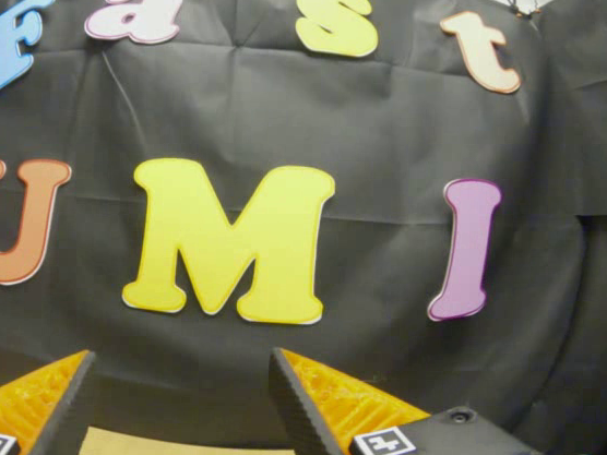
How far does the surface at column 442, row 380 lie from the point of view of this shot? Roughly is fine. 67 centimetres
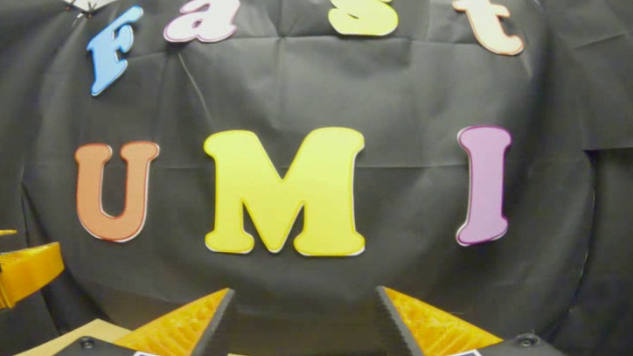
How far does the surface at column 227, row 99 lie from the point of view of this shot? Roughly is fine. 61 centimetres
